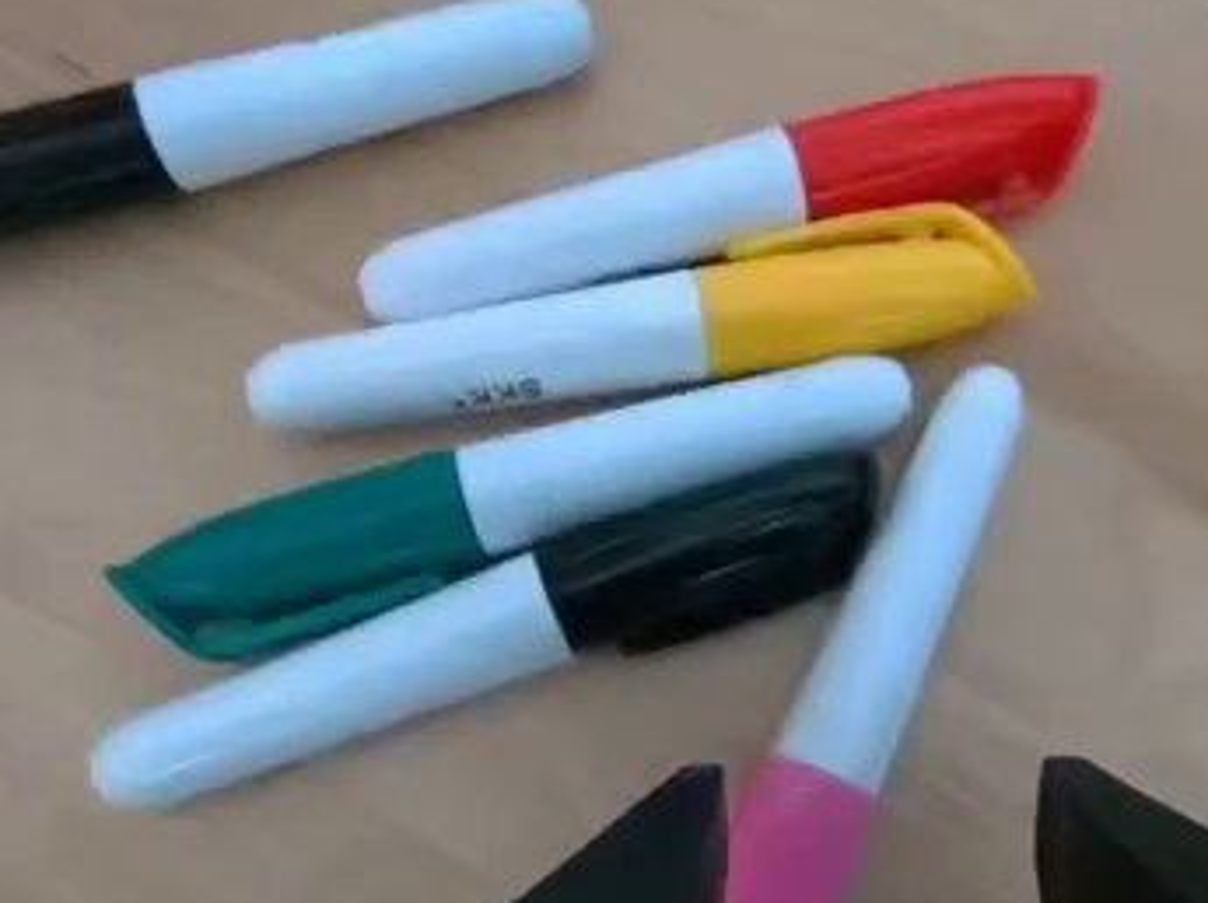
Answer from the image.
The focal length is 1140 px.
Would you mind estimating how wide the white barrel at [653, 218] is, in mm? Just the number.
10
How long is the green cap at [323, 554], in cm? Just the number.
3.5
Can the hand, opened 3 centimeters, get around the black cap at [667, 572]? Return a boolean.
True
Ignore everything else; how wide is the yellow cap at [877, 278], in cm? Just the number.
1.6
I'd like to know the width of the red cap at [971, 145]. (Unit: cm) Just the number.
1.3
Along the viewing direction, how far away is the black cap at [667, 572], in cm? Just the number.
12.2
